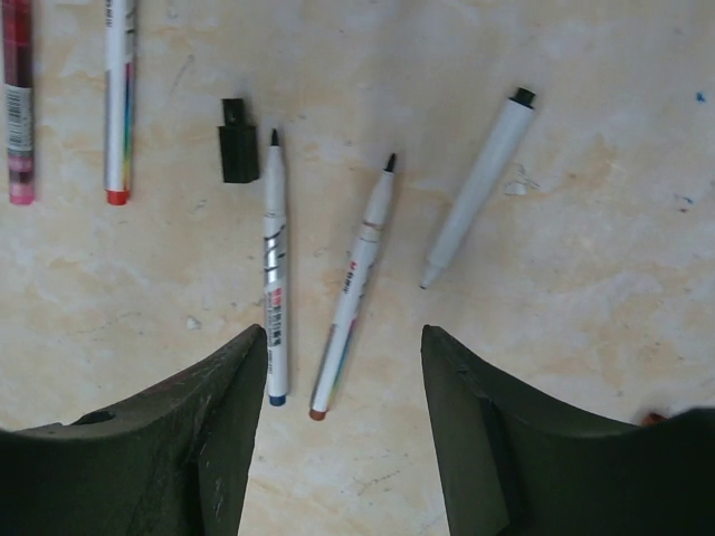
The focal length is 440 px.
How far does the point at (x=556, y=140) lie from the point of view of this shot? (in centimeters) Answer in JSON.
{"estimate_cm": 15.8}

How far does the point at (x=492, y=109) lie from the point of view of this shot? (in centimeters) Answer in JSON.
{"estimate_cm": 16.0}

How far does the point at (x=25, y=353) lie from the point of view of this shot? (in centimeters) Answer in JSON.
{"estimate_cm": 27.2}

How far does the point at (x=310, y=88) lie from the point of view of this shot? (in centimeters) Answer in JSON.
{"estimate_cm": 17.3}

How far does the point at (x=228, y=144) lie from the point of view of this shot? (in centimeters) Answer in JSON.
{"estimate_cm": 17.8}

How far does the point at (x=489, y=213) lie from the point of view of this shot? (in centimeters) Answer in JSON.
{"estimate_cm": 17.4}

